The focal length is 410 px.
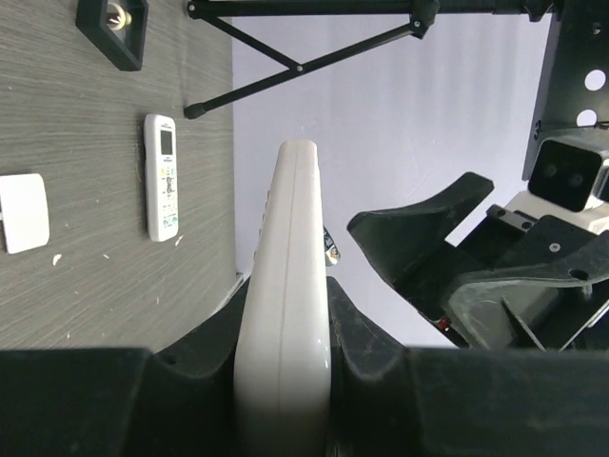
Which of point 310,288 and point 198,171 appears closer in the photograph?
point 310,288

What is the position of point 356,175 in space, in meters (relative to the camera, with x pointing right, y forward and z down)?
(0.100, 0.801, -0.102)

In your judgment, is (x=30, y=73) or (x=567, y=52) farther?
(x=567, y=52)

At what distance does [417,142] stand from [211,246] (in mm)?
426

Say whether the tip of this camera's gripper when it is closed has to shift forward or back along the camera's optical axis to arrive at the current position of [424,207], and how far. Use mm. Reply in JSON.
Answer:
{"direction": "forward", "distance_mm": 120}

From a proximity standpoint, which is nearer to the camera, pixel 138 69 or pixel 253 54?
pixel 138 69

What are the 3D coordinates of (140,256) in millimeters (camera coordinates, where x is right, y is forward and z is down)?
(-173, 428, 30)

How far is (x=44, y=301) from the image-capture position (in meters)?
0.288

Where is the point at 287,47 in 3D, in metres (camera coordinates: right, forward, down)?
(-0.031, 0.754, -0.334)

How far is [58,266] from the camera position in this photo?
0.302 m

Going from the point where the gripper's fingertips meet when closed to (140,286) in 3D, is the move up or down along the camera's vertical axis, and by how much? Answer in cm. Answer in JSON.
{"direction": "down", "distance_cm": 4.2}

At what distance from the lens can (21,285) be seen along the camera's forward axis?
10.47 inches

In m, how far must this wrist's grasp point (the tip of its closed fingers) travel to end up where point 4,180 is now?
0.208

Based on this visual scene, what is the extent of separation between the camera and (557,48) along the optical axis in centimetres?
45.2

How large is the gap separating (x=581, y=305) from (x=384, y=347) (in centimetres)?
18.9

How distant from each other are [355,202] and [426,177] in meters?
0.144

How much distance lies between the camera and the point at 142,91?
1.376 feet

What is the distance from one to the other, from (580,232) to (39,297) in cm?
35.5

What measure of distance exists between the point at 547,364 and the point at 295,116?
78.3 centimetres

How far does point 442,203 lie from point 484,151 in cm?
57.2

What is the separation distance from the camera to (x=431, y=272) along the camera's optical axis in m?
0.278

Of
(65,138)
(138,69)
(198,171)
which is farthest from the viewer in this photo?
(198,171)

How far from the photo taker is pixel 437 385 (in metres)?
0.033

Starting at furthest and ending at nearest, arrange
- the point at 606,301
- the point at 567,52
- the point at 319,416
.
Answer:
the point at 567,52
the point at 606,301
the point at 319,416

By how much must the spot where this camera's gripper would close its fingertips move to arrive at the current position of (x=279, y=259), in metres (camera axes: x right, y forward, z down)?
(0.001, -0.058, -0.012)

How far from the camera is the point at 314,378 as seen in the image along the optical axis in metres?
0.067

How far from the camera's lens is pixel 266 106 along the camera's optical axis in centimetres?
78.2
